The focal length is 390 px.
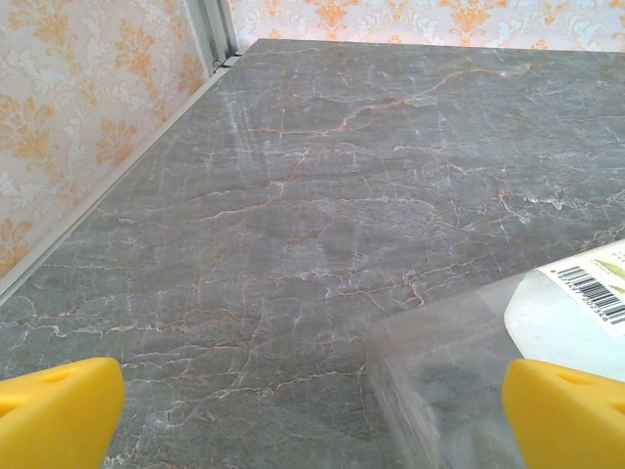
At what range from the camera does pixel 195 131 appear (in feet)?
1.071

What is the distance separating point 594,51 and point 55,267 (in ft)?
1.560

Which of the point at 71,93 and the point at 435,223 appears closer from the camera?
the point at 435,223

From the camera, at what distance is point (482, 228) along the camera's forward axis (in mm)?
224

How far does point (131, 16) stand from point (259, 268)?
0.303m

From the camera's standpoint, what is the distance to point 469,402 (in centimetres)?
11.7

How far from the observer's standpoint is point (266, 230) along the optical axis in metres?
0.241

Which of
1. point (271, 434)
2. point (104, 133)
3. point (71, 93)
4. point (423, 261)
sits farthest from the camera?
point (104, 133)

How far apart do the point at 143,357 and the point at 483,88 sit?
1.074ft

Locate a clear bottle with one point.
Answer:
[459, 371]

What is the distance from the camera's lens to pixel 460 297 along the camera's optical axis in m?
0.145

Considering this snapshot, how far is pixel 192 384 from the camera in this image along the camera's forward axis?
0.179 m

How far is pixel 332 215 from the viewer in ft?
0.798

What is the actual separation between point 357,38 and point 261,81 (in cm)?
13.3

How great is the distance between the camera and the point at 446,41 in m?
0.395

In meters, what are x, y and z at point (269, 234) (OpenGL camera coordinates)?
(-0.024, 0.000, -0.238)

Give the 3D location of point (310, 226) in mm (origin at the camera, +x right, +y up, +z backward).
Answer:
(1, 6, -239)
